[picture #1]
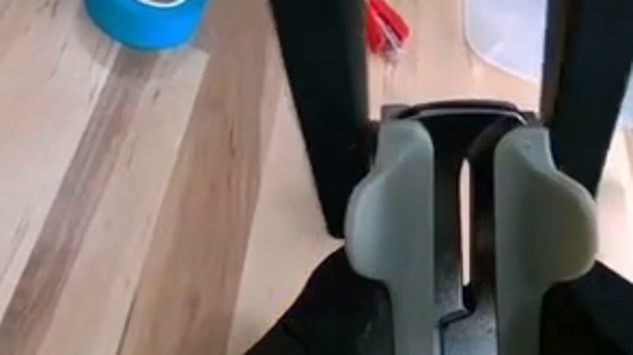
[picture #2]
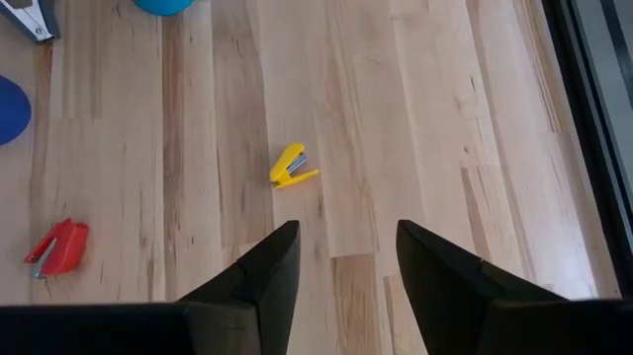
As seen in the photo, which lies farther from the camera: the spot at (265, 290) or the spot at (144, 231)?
the spot at (144, 231)

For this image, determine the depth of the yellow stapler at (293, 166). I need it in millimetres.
approximately 271 mm

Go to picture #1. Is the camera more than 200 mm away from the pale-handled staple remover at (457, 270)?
nope

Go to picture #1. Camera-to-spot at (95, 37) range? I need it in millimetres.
approximately 377 mm

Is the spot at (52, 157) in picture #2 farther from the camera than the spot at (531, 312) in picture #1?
yep

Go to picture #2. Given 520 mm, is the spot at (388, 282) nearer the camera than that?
yep

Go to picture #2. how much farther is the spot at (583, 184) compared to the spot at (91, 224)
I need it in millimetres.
approximately 71 mm

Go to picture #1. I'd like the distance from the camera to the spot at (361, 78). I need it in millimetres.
approximately 96 mm

